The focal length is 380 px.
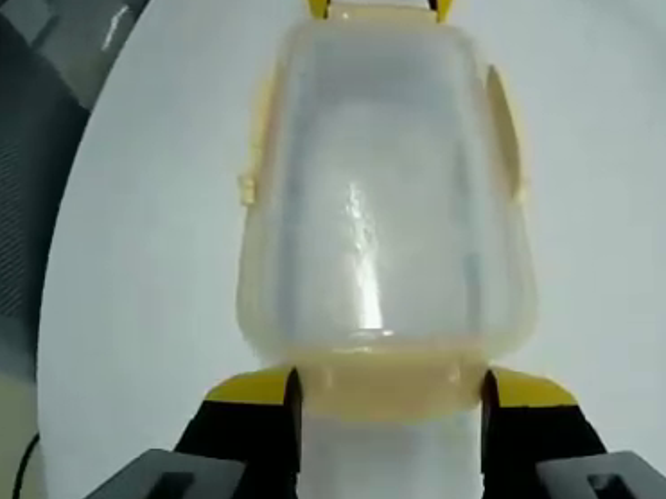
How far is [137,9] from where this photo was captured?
0.353 meters

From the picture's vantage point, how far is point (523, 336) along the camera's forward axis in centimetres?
18.4

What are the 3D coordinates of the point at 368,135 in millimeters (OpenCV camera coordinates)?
(22, -73, 236)

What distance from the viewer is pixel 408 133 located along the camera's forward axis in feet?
0.769

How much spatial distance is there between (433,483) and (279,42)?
327 mm

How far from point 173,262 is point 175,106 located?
0.127 metres

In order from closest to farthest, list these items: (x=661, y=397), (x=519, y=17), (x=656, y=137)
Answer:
(x=661, y=397), (x=656, y=137), (x=519, y=17)

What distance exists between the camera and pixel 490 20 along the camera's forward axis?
27.7cm

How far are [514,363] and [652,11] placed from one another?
19.85 inches

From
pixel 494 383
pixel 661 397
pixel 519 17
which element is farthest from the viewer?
pixel 519 17

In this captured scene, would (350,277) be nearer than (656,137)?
Yes

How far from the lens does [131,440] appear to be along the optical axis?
0.182 metres

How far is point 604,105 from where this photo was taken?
0.236m

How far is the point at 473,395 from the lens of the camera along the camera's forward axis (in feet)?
0.363

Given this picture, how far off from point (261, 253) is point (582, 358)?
0.627ft

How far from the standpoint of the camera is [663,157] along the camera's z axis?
21.6 centimetres

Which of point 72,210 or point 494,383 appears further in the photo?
point 72,210

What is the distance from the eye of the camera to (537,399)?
0.275 feet

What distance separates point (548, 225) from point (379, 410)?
160mm

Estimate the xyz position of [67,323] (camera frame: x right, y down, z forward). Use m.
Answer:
(-0.182, 0.055, 0.210)

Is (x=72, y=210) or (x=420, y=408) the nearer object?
(x=420, y=408)

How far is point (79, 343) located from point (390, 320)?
19.8 cm

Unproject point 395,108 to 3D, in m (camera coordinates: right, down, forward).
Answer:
(0.041, -0.095, 0.242)
